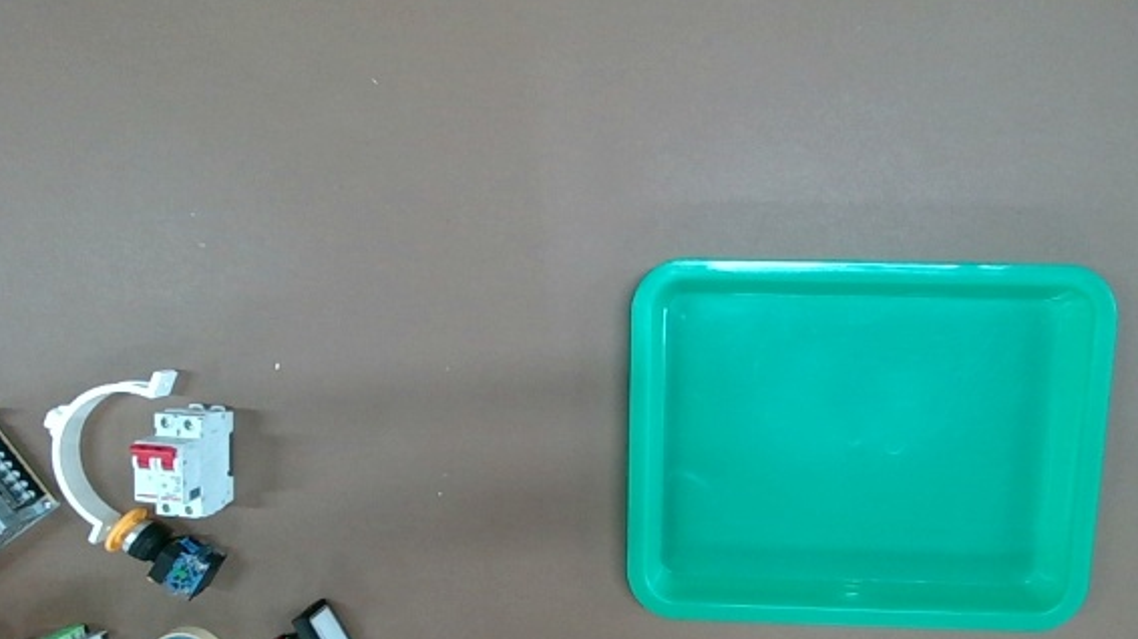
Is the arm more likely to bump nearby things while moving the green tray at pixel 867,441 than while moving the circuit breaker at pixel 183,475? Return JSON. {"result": "yes"}
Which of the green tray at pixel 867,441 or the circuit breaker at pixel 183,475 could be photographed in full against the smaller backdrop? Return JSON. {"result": "the circuit breaker"}
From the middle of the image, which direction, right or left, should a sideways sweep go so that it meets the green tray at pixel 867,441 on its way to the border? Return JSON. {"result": "right"}
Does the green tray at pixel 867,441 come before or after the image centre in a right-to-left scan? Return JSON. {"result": "before"}
